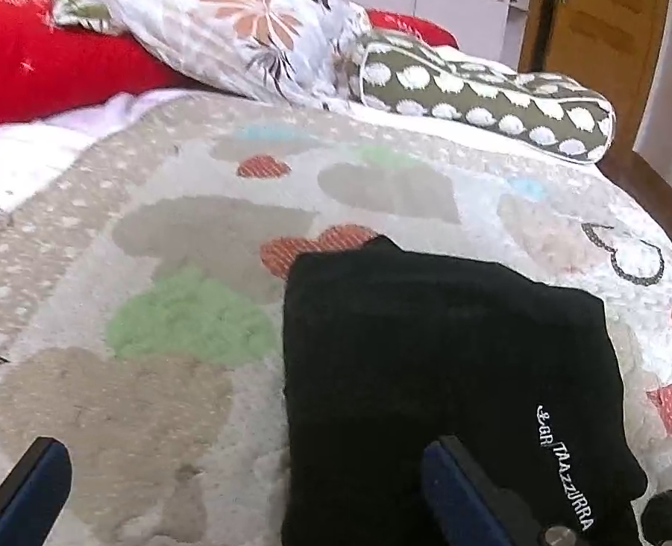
> Tell me the distance between the point at x=249, y=310 and the heart-patterned quilt at pixel x=154, y=495.
Roughly 5.0 inches.
> In this picture, how far from the camera is the heart-patterned quilt at pixel x=154, y=495?
Roughly 6.7 inches.
> The dotted bolster at pixel x=482, y=108 or the point at x=128, y=180, which one's closer?
The point at x=128, y=180.
> I'd like the distance from the camera to the floral pillow at pixel x=224, y=17.
Roughly 21.2 inches.
> I want to know how far the point at x=249, y=310 is from the camera.
Roughly 10.7 inches.
> What's the depth to the point at x=157, y=328?
Roughly 9.8 inches.
> What's the z-distance of the point at x=103, y=220 from the camera?
Roughly 12.9 inches.
> the point at x=107, y=514 further than 4 inches from cam
Write 1 for yes and 0 for no.
1
